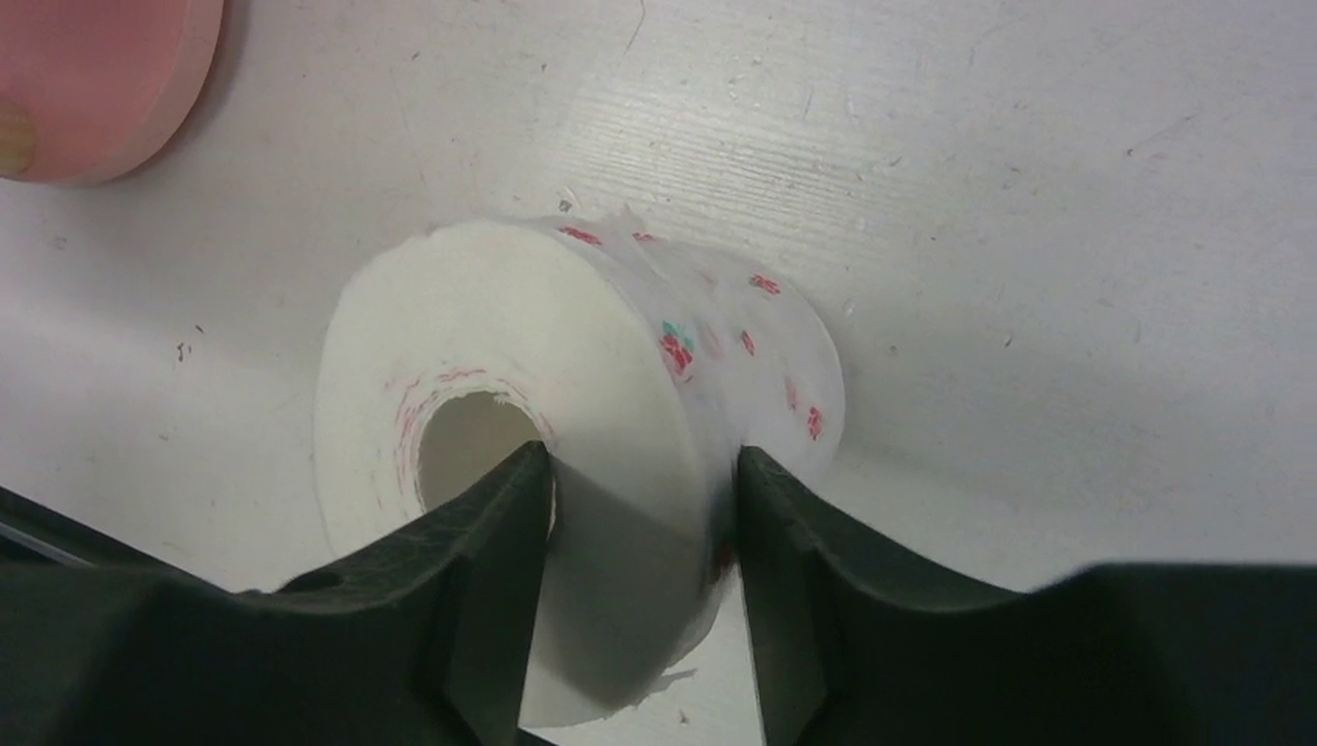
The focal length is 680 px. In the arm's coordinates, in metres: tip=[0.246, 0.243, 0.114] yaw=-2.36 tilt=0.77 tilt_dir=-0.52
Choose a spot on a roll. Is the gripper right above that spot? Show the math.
Roll: pixel (615, 342)
Spot straight below the gripper: (639, 454)
Error right in the image ≈ -0.001 m
Error up in the image ≈ 0.026 m
Image right, in the arm's axes = (cos(yaw), sin(yaw)) = (cos(-2.36), sin(-2.36)) = (-0.710, -0.704)
Image up, in the arm's axes = (-sin(yaw), cos(yaw)) = (0.704, -0.710)
Move = error right × image right + error up × image up = -0.001 × (-0.710, -0.704) + 0.026 × (0.704, -0.710) = (0.019, -0.018) m
New position = tip + move = (0.246, 0.243) + (0.019, -0.018) = (0.265, 0.225) m
Length of the move = √(0.019² + (-0.018)²) = 0.026 m
Lined up (within 0.02 m)? 0.026 ≥ 0.02, so no
